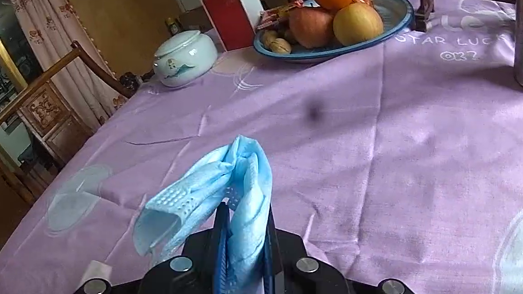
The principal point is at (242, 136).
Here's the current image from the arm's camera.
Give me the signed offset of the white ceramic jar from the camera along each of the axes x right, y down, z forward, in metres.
-0.121, -0.162, 0.520
